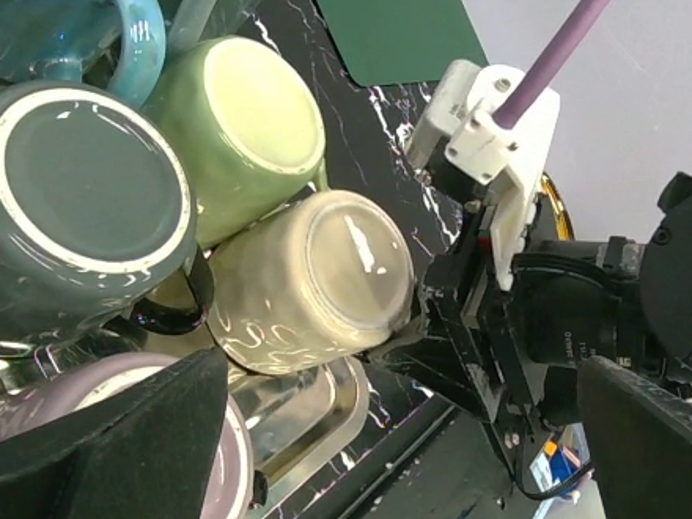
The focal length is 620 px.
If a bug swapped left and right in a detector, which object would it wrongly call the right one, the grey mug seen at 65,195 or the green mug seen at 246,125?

The grey mug.

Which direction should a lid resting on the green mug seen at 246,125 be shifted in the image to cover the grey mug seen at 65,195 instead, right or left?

Left.

